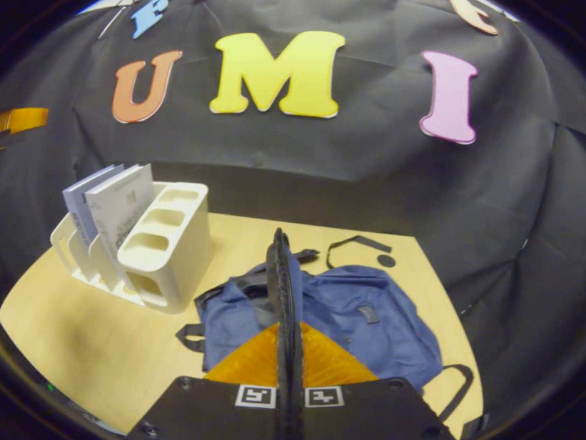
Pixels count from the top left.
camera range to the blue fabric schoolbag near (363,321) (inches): 14.1
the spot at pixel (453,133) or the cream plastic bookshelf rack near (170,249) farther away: spot at pixel (453,133)
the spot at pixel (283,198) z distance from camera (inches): 28.7
